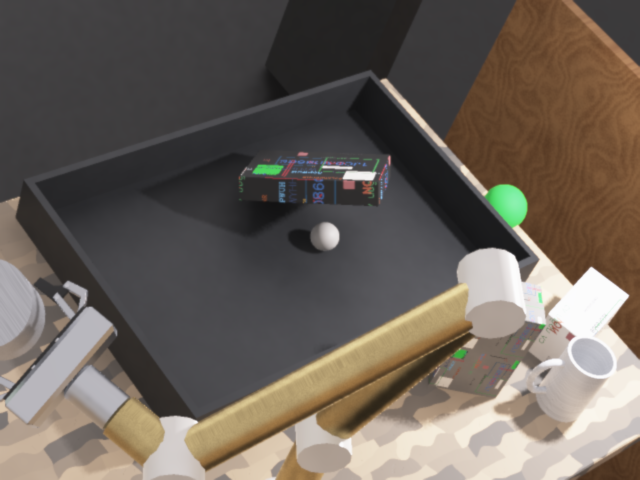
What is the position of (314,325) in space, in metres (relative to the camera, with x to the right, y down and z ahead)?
(-0.007, 0.114, 1.918)

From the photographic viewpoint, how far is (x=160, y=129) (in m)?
3.41

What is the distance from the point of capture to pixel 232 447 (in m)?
1.37

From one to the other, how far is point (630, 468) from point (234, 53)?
1.63m

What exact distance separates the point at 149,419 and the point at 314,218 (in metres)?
0.72

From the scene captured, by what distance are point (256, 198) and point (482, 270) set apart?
0.61 meters

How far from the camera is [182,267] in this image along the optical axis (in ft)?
6.28

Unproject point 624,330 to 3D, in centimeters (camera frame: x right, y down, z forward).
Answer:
(51.6, 15.3, 244.2)

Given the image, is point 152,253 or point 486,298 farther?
point 152,253

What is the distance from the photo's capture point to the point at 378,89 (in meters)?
2.17

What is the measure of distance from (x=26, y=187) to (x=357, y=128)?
0.57 meters

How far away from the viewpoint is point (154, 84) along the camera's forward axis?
11.505 ft

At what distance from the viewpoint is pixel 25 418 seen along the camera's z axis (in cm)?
135.8

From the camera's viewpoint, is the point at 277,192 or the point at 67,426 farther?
the point at 277,192

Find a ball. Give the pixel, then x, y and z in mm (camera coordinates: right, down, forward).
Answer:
(324,236), at (6, -5, 1982)

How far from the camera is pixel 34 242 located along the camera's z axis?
1866 millimetres

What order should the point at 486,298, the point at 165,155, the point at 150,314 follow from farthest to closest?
1. the point at 165,155
2. the point at 150,314
3. the point at 486,298

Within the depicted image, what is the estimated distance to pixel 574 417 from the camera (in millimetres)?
1941
